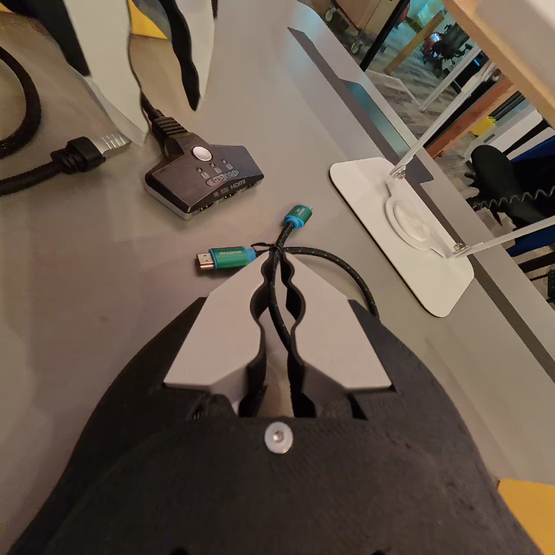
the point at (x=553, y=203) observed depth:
1.24 m
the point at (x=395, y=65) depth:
3.25 m
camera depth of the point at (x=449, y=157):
2.90 m
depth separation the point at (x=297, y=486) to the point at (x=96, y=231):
0.10 m
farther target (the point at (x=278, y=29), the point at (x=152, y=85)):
the point at (x=278, y=29)
